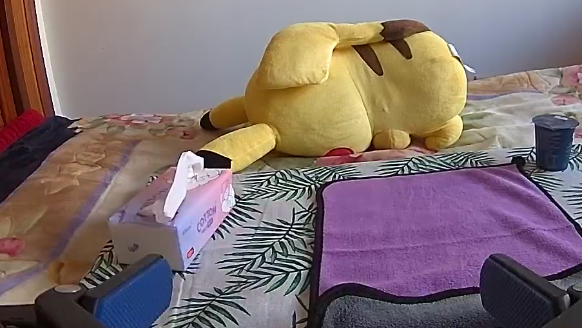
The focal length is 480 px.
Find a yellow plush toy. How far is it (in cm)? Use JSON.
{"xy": [326, 86], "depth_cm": 77.3}
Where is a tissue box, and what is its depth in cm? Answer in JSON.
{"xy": [136, 234], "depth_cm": 46.1}
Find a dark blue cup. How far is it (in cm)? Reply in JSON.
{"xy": [555, 129], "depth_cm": 60.2}
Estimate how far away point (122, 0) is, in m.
1.71
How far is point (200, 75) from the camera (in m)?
1.82
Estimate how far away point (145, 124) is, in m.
1.00
